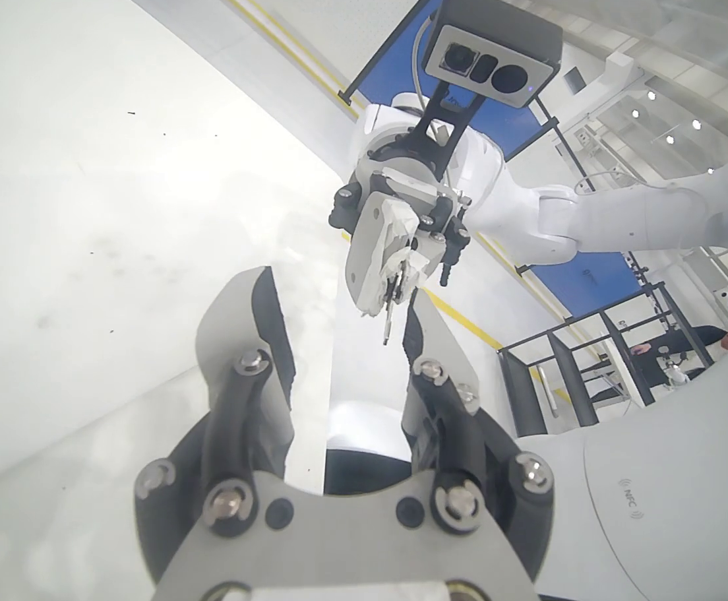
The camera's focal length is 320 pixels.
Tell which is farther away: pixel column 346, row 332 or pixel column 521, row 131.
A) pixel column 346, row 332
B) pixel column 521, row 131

B

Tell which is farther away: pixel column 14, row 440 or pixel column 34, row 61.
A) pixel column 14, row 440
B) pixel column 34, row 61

B

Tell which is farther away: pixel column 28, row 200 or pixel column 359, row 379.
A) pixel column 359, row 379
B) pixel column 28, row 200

A

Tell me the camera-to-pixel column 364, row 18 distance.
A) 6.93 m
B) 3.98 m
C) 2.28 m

C

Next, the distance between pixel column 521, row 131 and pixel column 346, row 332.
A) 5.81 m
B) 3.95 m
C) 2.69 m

C

